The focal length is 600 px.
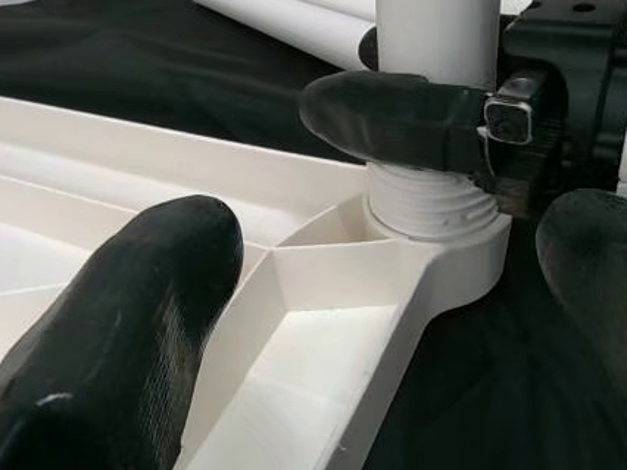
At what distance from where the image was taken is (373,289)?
0.196m

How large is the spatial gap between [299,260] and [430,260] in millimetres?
42

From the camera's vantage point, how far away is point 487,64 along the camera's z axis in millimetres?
155

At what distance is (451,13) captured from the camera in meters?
0.147

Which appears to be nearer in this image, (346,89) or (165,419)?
(165,419)

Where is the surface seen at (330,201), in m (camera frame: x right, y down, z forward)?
(0.007, -0.013, 0.226)

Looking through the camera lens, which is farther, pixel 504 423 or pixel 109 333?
pixel 504 423

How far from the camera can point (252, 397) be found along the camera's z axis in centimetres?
18.3

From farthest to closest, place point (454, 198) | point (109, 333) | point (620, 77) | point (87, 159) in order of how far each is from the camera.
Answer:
point (87, 159), point (454, 198), point (620, 77), point (109, 333)

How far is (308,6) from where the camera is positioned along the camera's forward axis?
371mm

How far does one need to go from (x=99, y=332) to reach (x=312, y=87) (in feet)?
0.423

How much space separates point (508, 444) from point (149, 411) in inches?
5.91

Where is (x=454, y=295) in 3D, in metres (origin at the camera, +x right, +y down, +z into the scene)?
(0.048, 0.020, 0.199)

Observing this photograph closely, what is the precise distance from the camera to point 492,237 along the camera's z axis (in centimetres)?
18.8

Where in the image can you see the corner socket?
(445, 252)

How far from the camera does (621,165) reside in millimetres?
135

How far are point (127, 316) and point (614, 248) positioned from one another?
0.197 feet

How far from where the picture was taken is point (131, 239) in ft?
0.261
